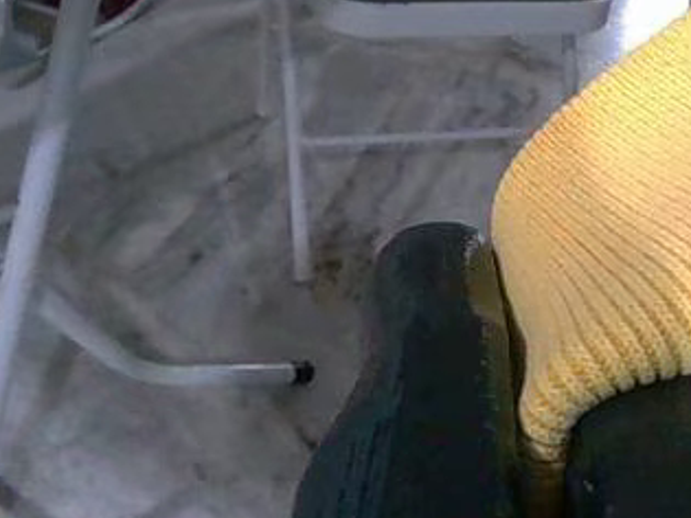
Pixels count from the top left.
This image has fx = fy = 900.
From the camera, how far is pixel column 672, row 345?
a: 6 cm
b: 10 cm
a: 6 cm
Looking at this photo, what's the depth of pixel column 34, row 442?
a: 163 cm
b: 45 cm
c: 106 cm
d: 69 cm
c: 106 cm
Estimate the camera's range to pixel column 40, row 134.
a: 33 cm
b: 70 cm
b: 70 cm
